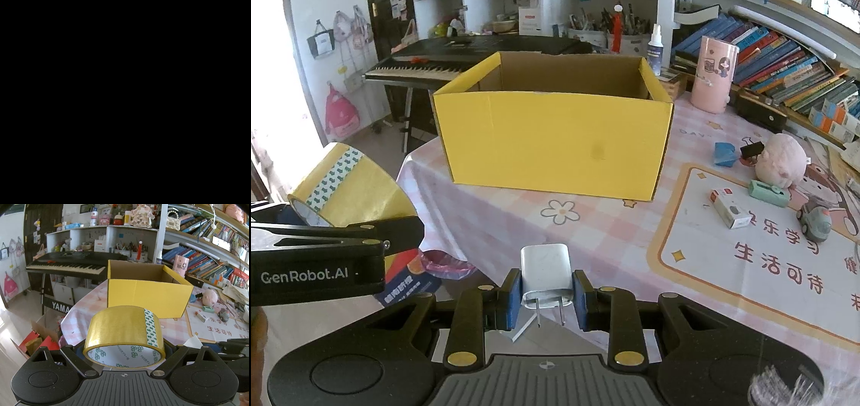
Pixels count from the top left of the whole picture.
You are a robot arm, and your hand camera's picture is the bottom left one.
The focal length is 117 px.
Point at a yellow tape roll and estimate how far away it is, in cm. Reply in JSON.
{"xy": [124, 333], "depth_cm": 9.3}
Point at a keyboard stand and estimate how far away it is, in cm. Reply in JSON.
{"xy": [60, 306], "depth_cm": 99.6}
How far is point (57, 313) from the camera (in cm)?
117.5
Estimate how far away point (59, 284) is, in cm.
118.2
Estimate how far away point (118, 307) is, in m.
0.113
